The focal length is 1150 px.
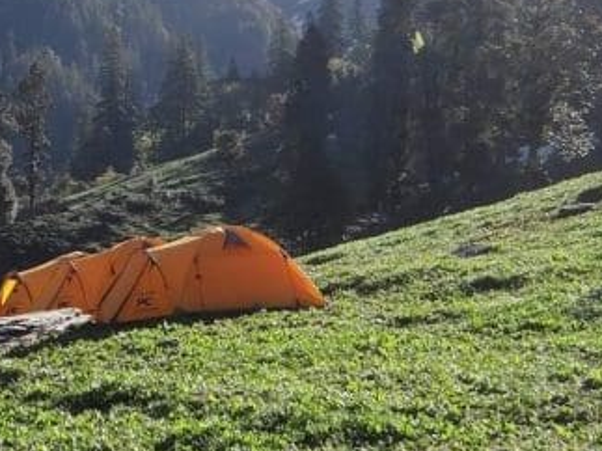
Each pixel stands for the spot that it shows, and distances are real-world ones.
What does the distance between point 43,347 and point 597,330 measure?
11332 millimetres

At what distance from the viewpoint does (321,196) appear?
7787 centimetres

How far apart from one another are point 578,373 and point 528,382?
1.03m

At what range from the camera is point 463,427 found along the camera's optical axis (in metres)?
16.2

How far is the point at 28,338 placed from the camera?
25.4m

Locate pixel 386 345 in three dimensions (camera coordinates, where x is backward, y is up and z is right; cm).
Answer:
(-2249, -230, 164)

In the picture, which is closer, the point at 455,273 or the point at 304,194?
the point at 455,273

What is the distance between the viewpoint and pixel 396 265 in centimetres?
3397

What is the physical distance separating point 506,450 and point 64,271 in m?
17.8

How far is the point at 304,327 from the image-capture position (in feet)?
83.0

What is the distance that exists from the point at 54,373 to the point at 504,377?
8189 millimetres

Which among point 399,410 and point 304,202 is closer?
point 399,410

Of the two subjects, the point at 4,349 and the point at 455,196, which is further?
the point at 455,196

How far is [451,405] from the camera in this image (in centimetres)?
1729

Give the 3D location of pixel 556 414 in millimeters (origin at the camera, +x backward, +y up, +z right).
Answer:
(-16822, -2680, 3630)

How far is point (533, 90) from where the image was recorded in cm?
7146

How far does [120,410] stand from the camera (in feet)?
59.4

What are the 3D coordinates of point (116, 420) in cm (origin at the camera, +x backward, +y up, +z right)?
(-1741, -291, -277)

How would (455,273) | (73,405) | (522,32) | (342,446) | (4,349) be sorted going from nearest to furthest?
(342,446), (73,405), (4,349), (455,273), (522,32)

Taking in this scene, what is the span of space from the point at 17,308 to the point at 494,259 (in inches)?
523

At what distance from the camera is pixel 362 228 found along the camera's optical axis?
7581cm

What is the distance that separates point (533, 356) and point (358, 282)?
11145mm

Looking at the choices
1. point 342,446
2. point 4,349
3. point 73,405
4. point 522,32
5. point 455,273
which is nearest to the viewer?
point 342,446
